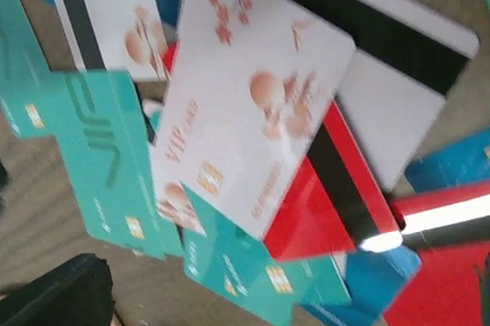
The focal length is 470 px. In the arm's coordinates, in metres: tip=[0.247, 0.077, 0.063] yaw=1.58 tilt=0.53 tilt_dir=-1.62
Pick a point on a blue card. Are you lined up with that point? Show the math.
Blue card: pixel (377, 276)
Spot straight below the gripper: (385, 172)
Offset right in the image ≈ 0.001 m
Offset up in the image ≈ -0.040 m
Image right, in the arm's axes = (cos(yaw), sin(yaw)) = (cos(1.58), sin(1.58)) = (-0.009, 1.000)
Image up, in the arm's axes = (-sin(yaw), cos(yaw)) = (-1.000, -0.009)
Move = offset right · image right + offset up · image up = 0.001 · (-0.009, 1.000) + (-0.040) · (-1.000, -0.009) = (0.040, 0.001) m
Target = tip + move = (0.247, 0.077) + (0.040, 0.001) = (0.287, 0.078) m
Length of the move = √(0.040² + 0.001²) = 0.040 m
Lined up (within 0.02 m)? 0.040 ≥ 0.02, so no
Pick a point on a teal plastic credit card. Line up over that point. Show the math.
Teal plastic credit card: pixel (225, 261)
Spot straight below the gripper: (385, 172)
Offset right in the image ≈ -0.063 m
Offset up in the image ≈ -0.059 m
Image right, in the arm's axes = (cos(yaw), sin(yaw)) = (cos(1.58), sin(1.58)) = (-0.009, 1.000)
Image up, in the arm's axes = (-sin(yaw), cos(yaw)) = (-1.000, -0.009)
Move = offset right · image right + offset up · image up = -0.063 · (-0.009, 1.000) + (-0.059) · (-1.000, -0.009) = (0.060, -0.062) m
Target = tip + move = (0.247, 0.077) + (0.060, -0.062) = (0.307, 0.015) m
Length of the move = √(0.060² + (-0.062)²) = 0.086 m
Lined up before the move (within 0.02 m)? 0.086 ≥ 0.02, so no
